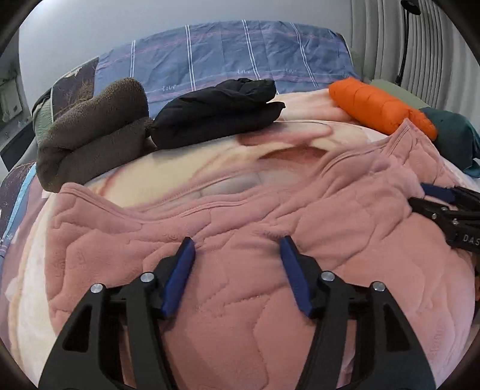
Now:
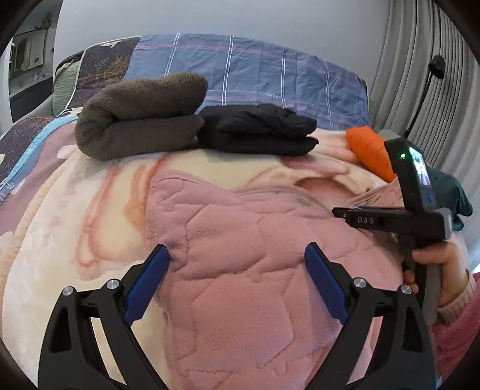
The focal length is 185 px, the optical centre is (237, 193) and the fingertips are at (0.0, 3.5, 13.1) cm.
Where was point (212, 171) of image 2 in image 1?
[154, 175]
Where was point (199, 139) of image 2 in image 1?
[154, 142]
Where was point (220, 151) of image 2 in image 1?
[169, 149]
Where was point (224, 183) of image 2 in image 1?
[163, 186]
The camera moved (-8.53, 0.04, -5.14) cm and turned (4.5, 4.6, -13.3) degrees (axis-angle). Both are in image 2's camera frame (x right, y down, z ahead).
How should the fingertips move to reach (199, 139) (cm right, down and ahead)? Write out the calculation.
Same point in image 1: (154, 142)
Lens distortion: too large to triangulate
Depth by eye ≈ 33.5 cm
Right of the camera ≈ -7.1 cm
Down from the camera ≈ -10.2 cm
From the fingertips = (right, down, depth) - fingertips = (-7.1, -10.2, 33.5) - (0.0, 3.5, 13.1) = (-7.1, -13.7, 20.4) cm
If I closed now, would that point be between the fingertips? no
